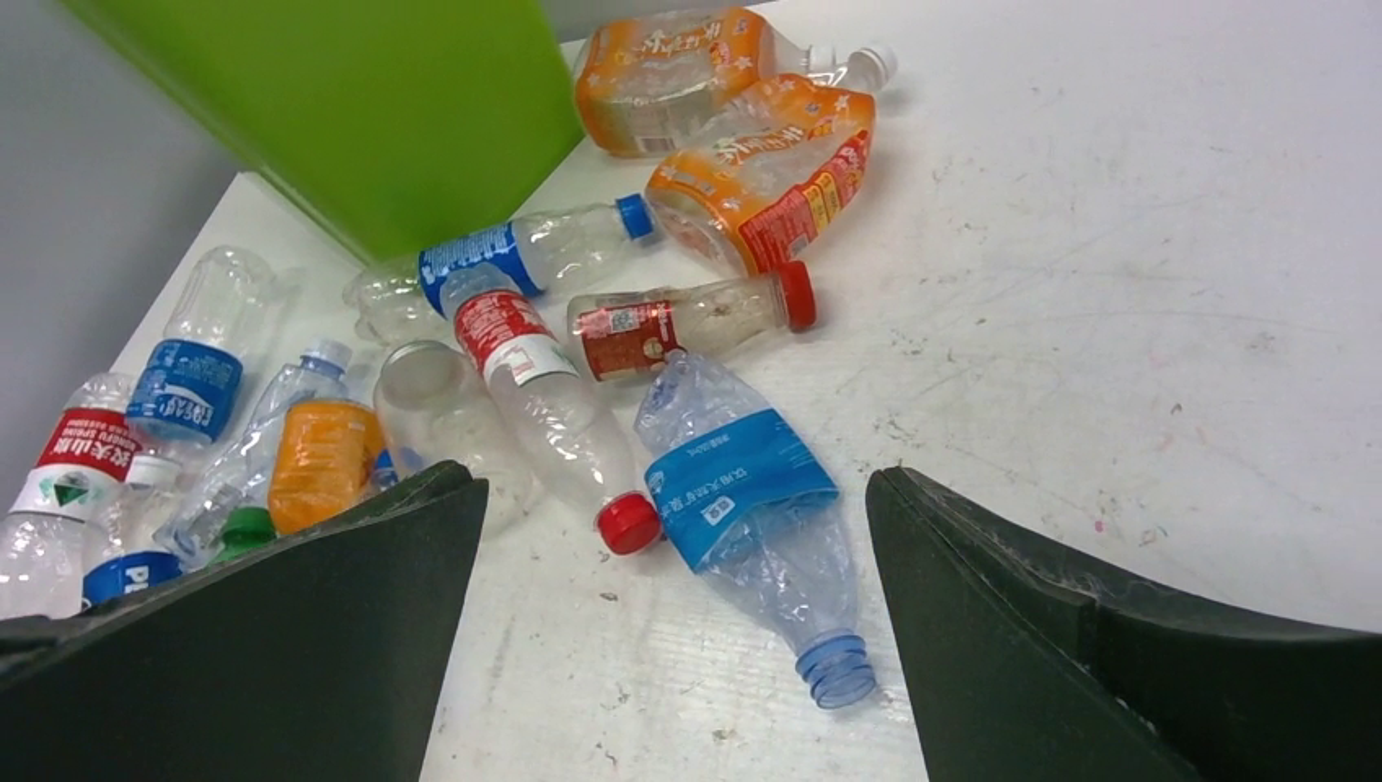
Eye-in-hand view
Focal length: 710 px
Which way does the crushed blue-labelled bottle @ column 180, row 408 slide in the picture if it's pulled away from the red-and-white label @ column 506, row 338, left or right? Left
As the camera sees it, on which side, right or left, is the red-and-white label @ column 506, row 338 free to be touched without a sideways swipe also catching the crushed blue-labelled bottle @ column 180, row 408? Right
